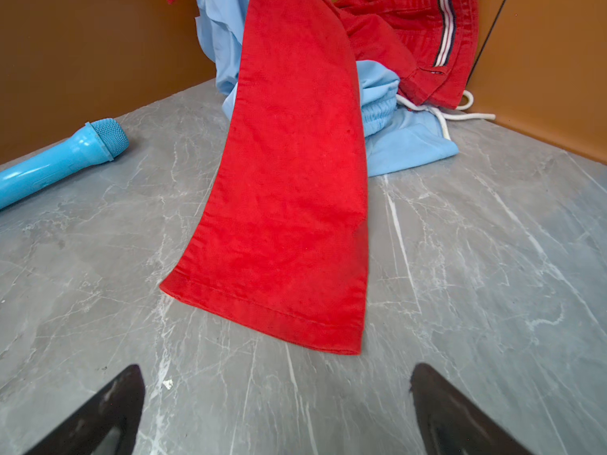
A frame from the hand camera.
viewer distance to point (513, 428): 0.19 meters.
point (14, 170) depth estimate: 0.28 meters.
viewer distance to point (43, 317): 0.22 meters.
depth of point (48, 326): 0.21 meters.
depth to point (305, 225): 0.27 meters.
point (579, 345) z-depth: 0.22 meters.
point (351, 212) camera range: 0.27 meters.
